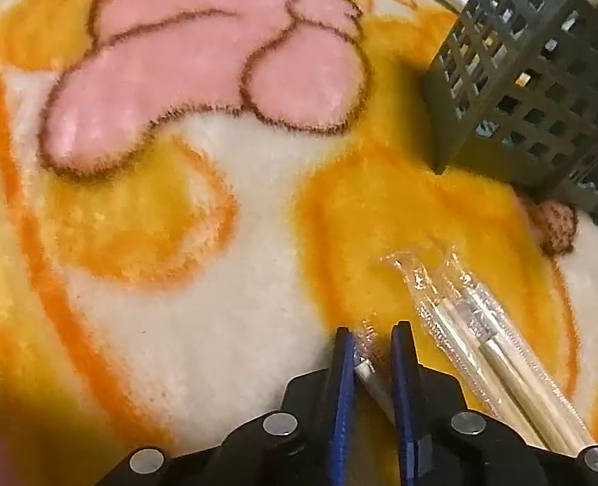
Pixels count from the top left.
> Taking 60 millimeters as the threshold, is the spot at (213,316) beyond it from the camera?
yep
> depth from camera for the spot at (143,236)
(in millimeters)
around 120 millimeters
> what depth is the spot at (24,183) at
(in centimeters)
around 11.6 centimeters
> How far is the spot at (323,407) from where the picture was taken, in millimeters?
around 86 millimeters
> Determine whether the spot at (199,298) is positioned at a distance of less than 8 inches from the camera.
yep
